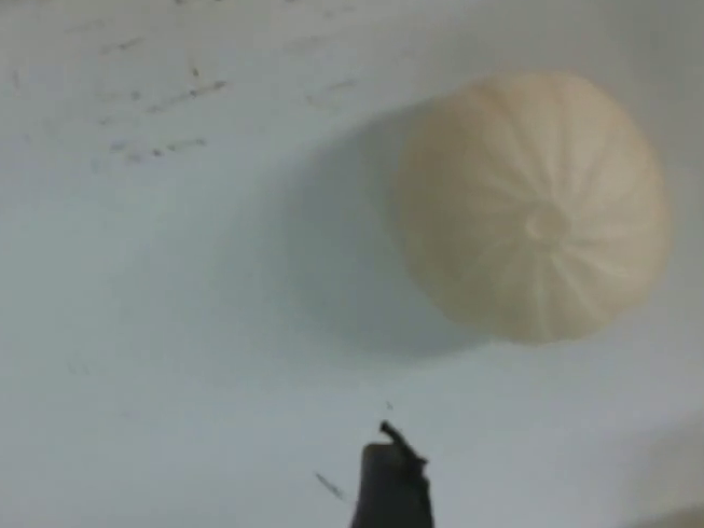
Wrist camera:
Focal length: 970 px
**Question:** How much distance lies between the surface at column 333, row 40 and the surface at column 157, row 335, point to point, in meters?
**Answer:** 0.077

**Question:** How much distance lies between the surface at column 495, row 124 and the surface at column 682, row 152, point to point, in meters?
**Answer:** 0.050

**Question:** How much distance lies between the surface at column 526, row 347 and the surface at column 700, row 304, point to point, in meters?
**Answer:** 0.038

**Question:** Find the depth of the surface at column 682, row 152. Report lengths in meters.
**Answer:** 0.214

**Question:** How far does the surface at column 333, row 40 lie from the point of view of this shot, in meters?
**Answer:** 0.214

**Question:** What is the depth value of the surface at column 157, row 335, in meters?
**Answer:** 0.220

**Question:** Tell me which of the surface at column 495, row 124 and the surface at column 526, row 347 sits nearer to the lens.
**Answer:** surface at column 495, row 124

